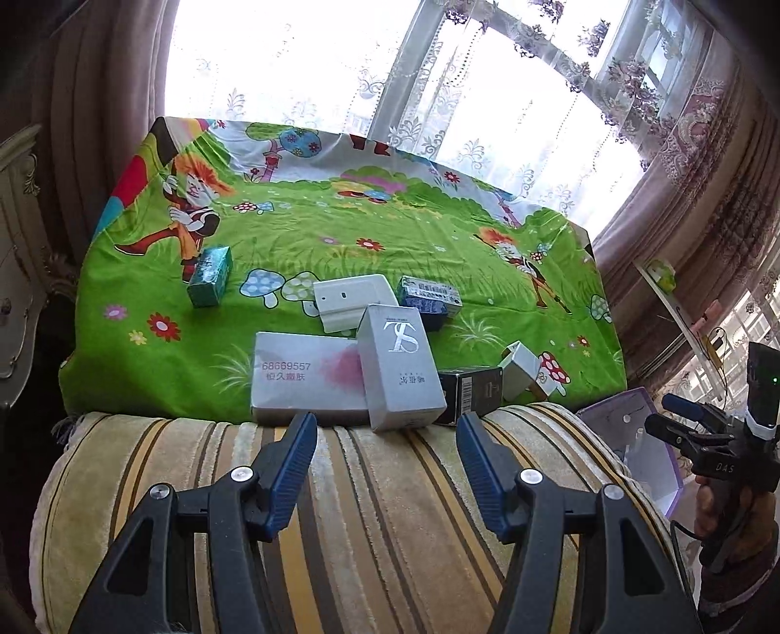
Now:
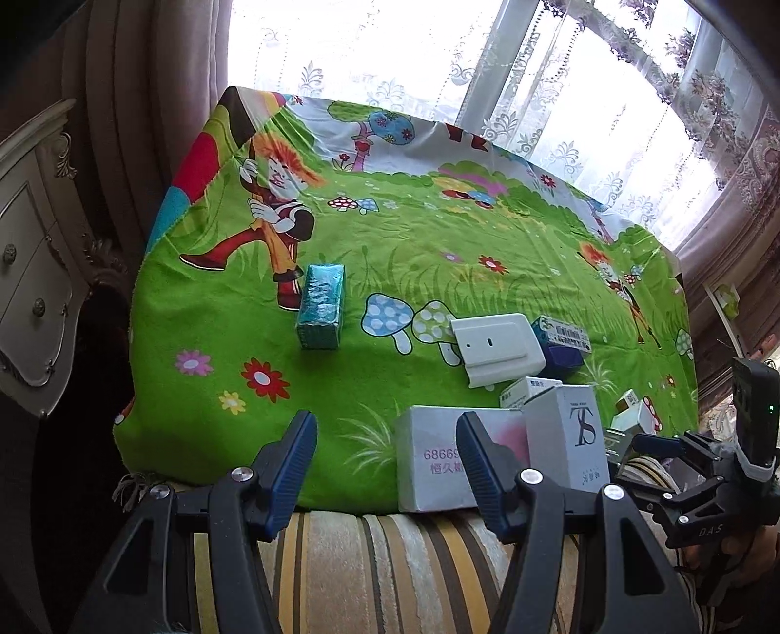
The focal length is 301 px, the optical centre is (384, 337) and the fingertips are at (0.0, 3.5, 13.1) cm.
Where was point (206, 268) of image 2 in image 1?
[132, 254]
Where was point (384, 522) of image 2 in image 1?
[233, 424]
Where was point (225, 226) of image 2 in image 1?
[149, 226]
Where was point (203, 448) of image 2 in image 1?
[115, 369]
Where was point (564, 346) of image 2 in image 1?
[426, 298]
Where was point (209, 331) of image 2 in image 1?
[128, 293]
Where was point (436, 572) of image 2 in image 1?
[254, 449]
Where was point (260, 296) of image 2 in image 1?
[169, 273]
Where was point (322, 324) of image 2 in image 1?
[203, 283]
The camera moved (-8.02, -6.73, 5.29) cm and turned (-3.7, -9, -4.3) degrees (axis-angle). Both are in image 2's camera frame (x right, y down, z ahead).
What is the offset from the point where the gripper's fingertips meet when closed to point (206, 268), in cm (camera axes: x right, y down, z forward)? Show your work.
Same point in image 1: (132, 254)
Lens distortion: too large to triangulate
Depth by eye: about 20.2 cm
Right of the camera: about -13.9 cm
Down from the camera: about -5.4 cm
From the fingertips = (right, down, depth) - fingertips = (-13.9, -5.4, 20.2) - (0.0, 3.5, 13.1) = (-13.9, -8.9, 7.1) cm
Would closing now pinch that exact spot? no
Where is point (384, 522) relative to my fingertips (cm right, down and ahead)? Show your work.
Same point in image 1: (233, 424)
Lens distortion: too large to triangulate
Depth by eye: about 15.5 cm
Right of the camera: about 0.0 cm
Down from the camera: about 11.0 cm
From the fingertips = (right, down, depth) - fingertips = (0.0, 11.0, 15.5) - (0.0, 3.5, 13.1) = (0.0, 7.5, 2.4) cm
Would closing now pinch that exact spot? no
